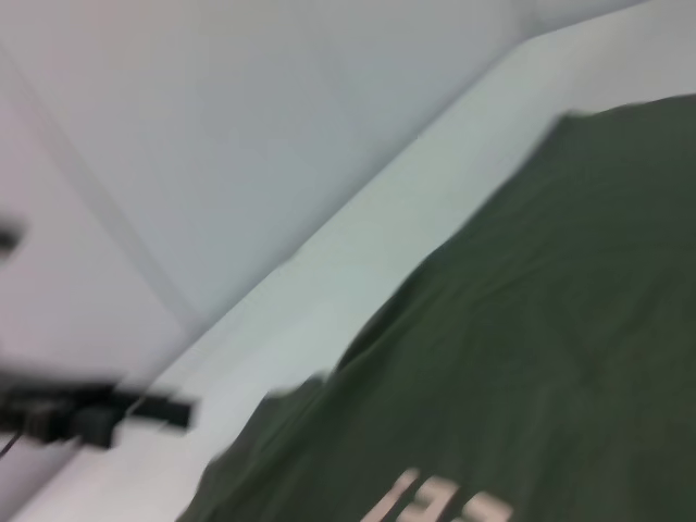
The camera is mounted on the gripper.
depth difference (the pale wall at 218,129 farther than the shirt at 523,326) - 0.395 metres
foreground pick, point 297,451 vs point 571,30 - point 297,451
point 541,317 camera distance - 0.501 metres
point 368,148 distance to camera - 1.034 metres
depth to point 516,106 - 0.924 metres
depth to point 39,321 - 0.801 metres
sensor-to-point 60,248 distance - 0.806 metres
